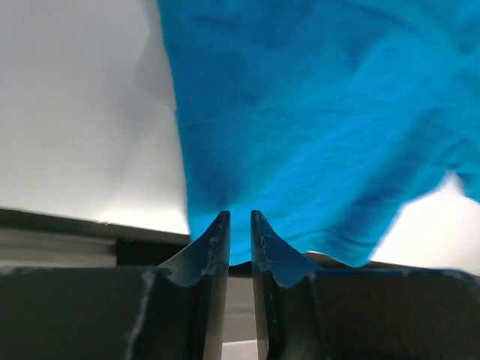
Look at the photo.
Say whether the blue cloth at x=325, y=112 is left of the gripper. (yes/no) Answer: no
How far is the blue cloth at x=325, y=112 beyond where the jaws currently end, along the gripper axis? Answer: 0.9 inches
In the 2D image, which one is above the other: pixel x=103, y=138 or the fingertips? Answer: pixel x=103, y=138
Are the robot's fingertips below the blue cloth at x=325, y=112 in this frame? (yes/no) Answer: yes
